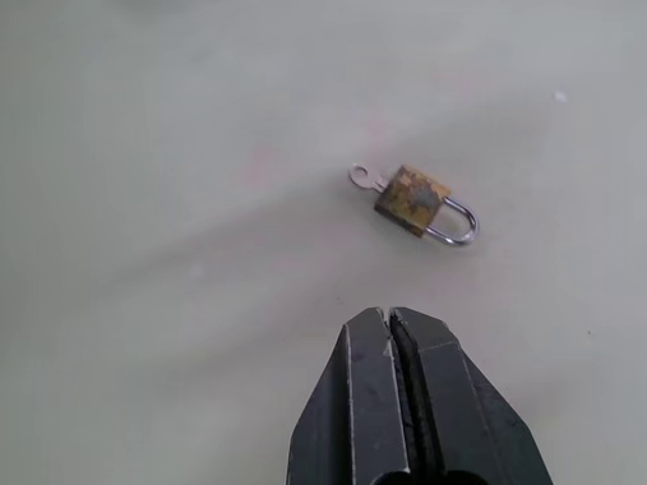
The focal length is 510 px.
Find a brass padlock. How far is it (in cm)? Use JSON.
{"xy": [411, 198], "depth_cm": 20.0}
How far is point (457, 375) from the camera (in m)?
0.071
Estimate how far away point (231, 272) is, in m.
0.186
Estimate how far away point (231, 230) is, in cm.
19.4
